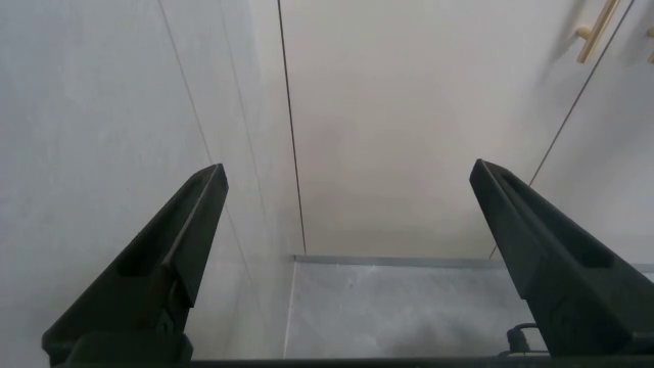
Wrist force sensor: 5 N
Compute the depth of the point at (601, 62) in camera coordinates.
46.2 cm
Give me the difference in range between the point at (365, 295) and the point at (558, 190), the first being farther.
17.4 cm
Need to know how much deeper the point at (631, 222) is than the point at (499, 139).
12.8 cm
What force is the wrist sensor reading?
5 N
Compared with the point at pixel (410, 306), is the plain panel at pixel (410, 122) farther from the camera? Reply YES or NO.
NO
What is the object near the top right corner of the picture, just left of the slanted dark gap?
It is a gold-coloured bar handle on a pale panel.
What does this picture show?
A gripper's two dark fingers are in front of plain, pale panels that look like cabinet doors, with a grey surface below and a pale wall on the left.
